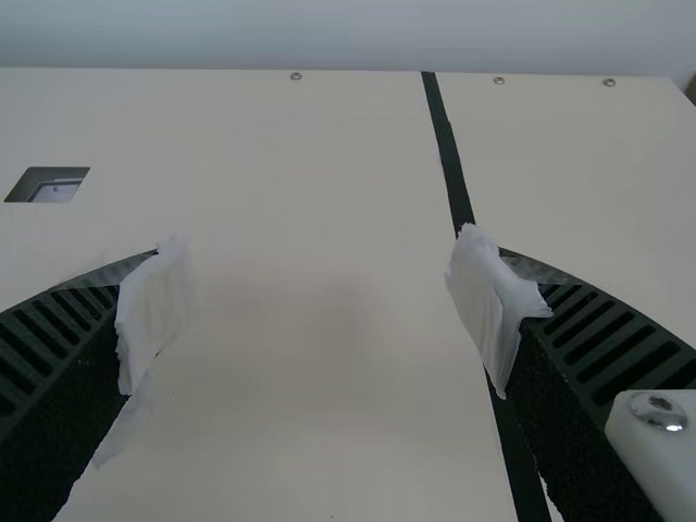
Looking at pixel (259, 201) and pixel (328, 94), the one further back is pixel (328, 94).
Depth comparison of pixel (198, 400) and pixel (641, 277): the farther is pixel (641, 277).
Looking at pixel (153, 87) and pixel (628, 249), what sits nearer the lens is pixel (628, 249).
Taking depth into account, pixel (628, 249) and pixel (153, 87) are fifty-four centimetres apart.
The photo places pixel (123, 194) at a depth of forty centimetres.
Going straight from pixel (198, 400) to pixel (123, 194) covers twenty-two centimetres.
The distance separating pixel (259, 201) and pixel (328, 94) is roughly nineteen centimetres.
